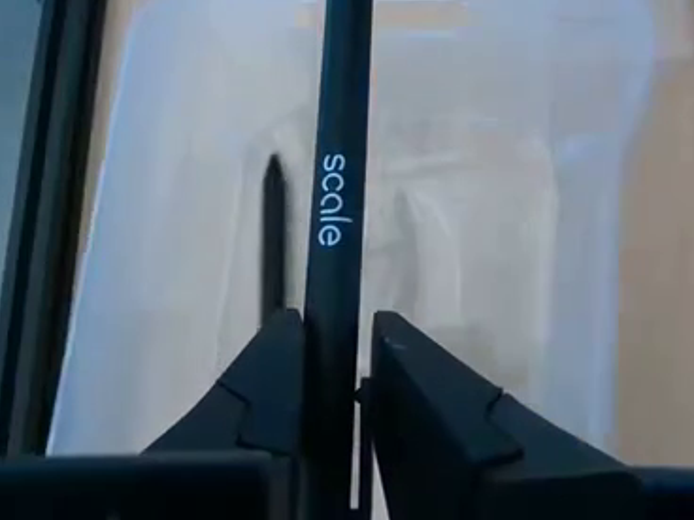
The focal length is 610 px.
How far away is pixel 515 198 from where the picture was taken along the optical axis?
225 mm

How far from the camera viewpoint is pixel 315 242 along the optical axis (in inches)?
4.03

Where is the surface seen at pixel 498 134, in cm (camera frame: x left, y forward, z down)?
(-5.5, 22.9, -4.6)

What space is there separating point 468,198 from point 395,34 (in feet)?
0.24

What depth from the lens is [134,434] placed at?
233 mm

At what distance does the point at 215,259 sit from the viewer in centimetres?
23.9

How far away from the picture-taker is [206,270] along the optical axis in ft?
0.78

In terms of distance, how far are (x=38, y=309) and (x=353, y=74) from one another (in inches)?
7.03

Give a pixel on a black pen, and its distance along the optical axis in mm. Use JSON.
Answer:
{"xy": [336, 172], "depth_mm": 105}

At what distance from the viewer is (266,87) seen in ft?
0.81

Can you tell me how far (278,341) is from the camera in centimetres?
9.0

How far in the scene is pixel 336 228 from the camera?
0.10 metres

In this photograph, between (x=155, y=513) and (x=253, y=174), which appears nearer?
(x=155, y=513)

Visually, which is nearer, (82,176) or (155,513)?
(155,513)

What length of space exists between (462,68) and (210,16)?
110mm

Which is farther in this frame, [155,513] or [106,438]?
[106,438]

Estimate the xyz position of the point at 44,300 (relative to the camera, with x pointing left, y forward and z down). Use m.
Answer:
(0.120, 0.232, 0.016)

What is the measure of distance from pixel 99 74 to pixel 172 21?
0.04m
